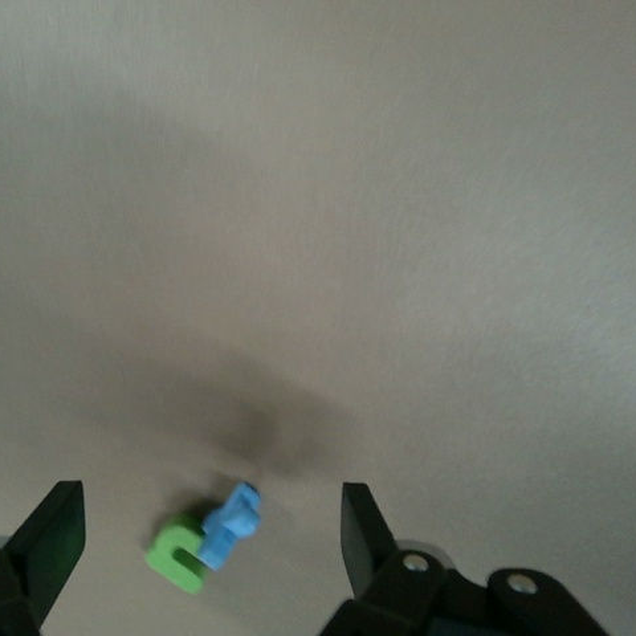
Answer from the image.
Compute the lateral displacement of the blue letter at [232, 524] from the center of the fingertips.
Right by 0.006m
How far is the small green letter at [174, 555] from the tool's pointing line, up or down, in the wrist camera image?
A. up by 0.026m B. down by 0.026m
B.
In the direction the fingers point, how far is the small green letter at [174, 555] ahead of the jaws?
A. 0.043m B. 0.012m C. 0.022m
C.
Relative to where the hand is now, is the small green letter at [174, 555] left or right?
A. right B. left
B.
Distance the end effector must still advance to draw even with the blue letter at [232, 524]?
0.010m
